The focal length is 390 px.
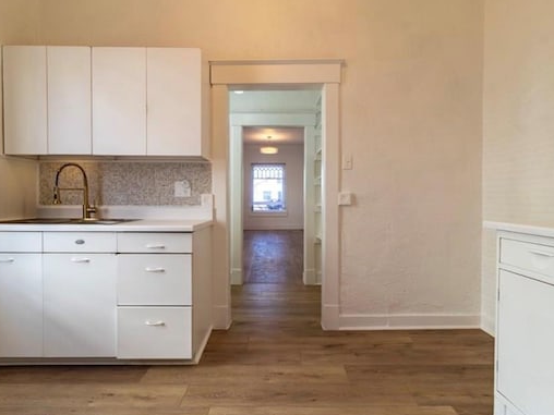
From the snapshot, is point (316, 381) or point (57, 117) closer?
point (316, 381)

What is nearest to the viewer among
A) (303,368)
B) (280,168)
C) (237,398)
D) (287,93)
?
(237,398)

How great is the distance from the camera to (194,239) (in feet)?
7.50

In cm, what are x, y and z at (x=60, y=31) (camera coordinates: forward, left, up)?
(286, 161, 131)

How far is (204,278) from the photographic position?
8.69 feet

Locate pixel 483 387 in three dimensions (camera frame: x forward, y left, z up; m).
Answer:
(2.03, -1.08, -0.95)

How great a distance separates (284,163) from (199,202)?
899 centimetres

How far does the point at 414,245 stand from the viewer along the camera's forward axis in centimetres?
297

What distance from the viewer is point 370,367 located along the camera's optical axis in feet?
7.43

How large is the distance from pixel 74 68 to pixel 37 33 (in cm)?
67

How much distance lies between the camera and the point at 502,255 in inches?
66.8

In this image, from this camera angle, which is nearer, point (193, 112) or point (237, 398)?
point (237, 398)

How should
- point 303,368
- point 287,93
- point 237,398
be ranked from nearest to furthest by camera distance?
point 237,398, point 303,368, point 287,93

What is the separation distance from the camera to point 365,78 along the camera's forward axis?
2.93 metres

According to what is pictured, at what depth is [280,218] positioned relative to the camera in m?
12.0

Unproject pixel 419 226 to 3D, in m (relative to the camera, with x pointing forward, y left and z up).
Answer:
(2.97, -1.09, -0.14)

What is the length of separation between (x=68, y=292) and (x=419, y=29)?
300 cm

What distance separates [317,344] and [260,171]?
951 centimetres

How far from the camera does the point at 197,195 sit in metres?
2.93

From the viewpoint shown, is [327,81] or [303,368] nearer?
[303,368]

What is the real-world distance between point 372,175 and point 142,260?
5.79 feet

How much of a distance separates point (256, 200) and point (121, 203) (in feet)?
30.0

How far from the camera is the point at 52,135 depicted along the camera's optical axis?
254cm
